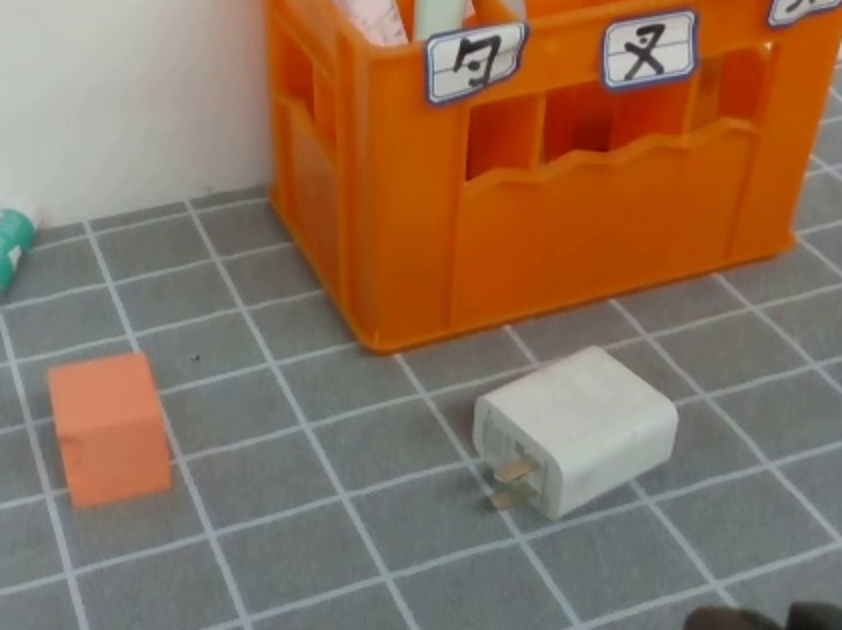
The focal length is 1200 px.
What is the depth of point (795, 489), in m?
0.427
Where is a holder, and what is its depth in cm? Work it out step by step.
Pixel: (547, 115)
Edges: (273, 133), (829, 88)
Size in pixels = √((829 − 273)² + (133 − 88)²) = 558 px
Actual size ≈ 22.7 cm
Distance = focal length × actual size ÷ size in pixels = 1200 × 22.7 ÷ 558 = 48.8 cm
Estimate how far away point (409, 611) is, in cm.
38.9
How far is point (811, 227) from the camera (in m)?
0.557
